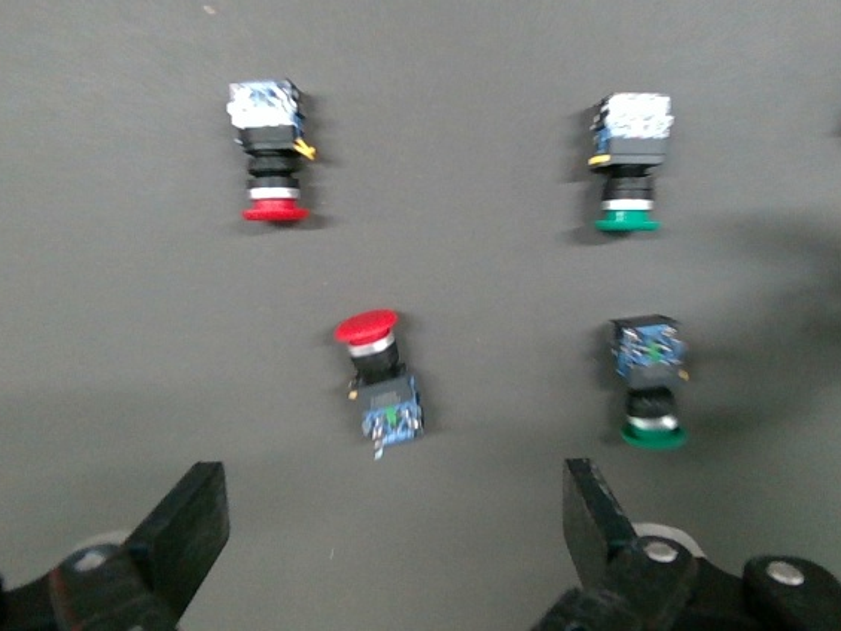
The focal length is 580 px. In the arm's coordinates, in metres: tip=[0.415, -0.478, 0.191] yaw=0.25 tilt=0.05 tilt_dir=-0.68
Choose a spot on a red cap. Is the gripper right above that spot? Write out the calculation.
Red cap: pixel (371, 326)
Going straight down, the gripper lands at: (408, 338)
Gap right in the picture ≈ -0.021 m
Gap up in the picture ≈ 0.015 m
Picture right, in the arm's axes = (cos(yaw), sin(yaw)) = (cos(0.25), sin(0.25)) = (0.969, 0.247)
Picture up, in the arm's axes = (-sin(yaw), cos(yaw)) = (-0.247, 0.969)
Move = gap right × picture right + gap up × picture up = -0.021 × (0.969, 0.247) + 0.015 × (-0.247, 0.969) = (-0.024, 0.009) m
Target = tip + move = (0.415, -0.478) + (-0.024, 0.009) = (0.391, -0.469) m
Length of the move = √((-0.024)² + 0.009²) = 0.026 m
Lined up (within 0.02 m)? 0.026 ≥ 0.02, so no
